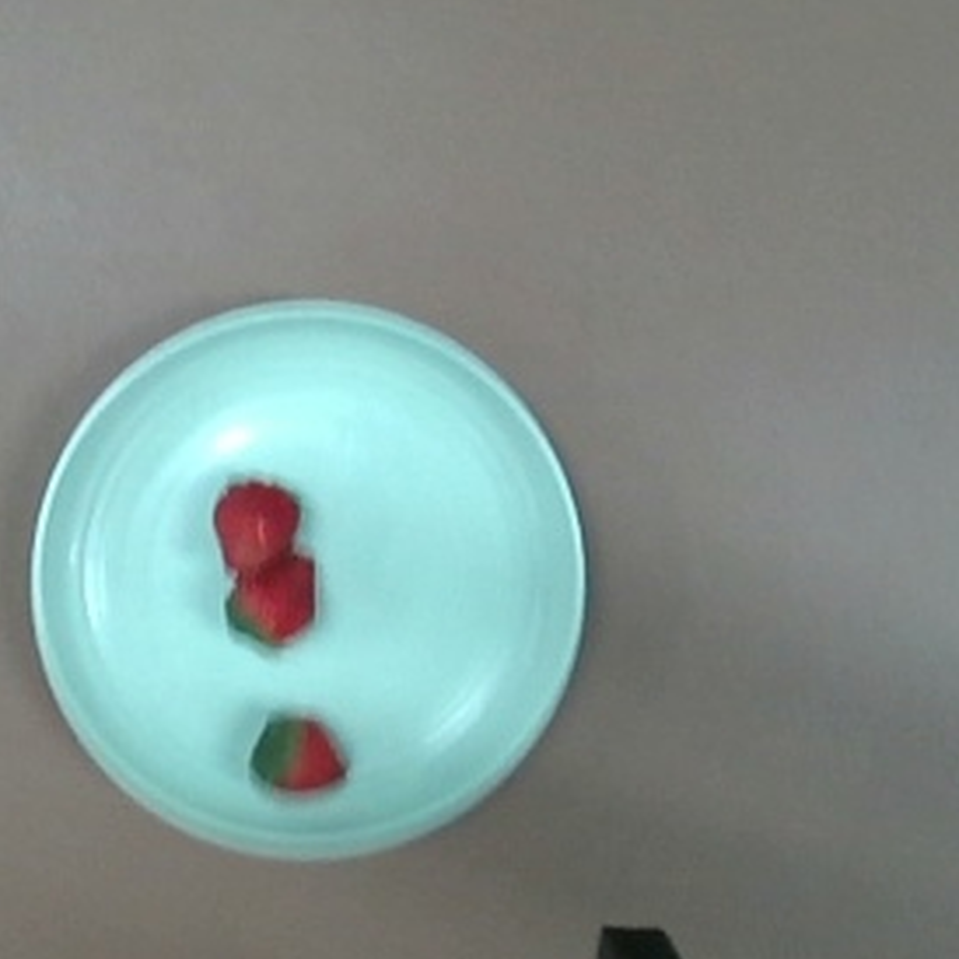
> which way should the red strawberry at [299, 757] move sideways to be horizontally centered in the image? one word please.
Right
> Does the plate at [418, 460] measure more than 50 centimeters in width?
No
> Ignoring left and right, is the plate at [418, 460] up or down from the red strawberry at [299, 757] in the picture?
Up
